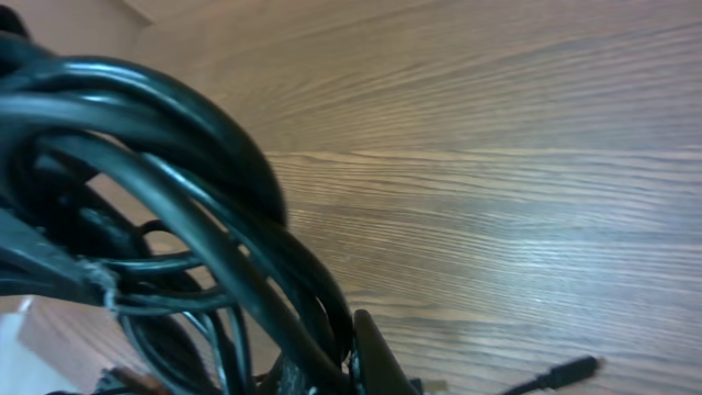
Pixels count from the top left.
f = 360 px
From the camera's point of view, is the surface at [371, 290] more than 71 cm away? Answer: No.
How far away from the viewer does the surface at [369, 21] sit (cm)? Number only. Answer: 51.7
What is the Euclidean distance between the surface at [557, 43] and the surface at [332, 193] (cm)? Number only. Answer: 29.5
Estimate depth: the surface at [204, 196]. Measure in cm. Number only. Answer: 6.8
